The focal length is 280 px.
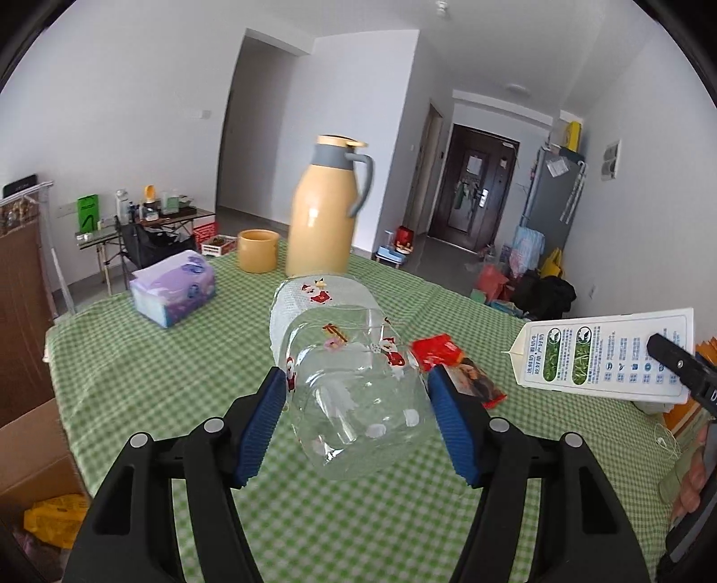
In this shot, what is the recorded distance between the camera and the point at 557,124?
97.24 inches

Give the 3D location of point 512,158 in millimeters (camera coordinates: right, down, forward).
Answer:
(2635, -2380, 3620)

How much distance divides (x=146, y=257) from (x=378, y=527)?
5.133 feet

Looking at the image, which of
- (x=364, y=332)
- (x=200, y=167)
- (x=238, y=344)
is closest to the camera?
(x=364, y=332)

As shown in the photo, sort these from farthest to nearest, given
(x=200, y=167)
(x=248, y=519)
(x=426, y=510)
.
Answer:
1. (x=200, y=167)
2. (x=426, y=510)
3. (x=248, y=519)

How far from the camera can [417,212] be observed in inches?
159.37

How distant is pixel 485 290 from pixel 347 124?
7.376ft

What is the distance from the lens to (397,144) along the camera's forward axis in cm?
247.7

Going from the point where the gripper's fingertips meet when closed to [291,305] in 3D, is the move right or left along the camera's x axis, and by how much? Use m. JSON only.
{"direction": "left", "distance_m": 0.030}

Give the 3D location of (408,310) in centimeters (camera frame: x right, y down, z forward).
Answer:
(10.3, 1.8, 52.9)

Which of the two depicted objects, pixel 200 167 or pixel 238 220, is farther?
pixel 238 220

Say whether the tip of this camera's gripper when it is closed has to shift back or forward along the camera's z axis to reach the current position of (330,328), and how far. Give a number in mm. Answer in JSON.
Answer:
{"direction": "back", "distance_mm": 19}

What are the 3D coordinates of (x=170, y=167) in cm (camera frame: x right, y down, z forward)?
(-161.6, -116.2, 180.6)

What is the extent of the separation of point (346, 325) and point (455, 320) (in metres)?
0.459

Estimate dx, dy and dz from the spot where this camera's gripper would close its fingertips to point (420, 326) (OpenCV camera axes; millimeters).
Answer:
(117, 10, 352)

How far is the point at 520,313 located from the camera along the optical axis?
168.7 centimetres

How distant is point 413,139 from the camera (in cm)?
274.5

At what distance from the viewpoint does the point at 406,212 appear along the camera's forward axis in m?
3.685

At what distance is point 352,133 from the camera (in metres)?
2.572

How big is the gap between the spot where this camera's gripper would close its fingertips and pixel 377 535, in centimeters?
16.4

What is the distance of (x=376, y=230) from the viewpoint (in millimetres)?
2856

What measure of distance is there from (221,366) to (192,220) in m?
2.074

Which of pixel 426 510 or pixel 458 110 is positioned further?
pixel 458 110

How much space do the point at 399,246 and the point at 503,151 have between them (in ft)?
9.177

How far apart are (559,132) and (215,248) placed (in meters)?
4.350

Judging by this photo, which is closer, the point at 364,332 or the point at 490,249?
the point at 364,332

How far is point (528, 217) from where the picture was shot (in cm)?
246.5
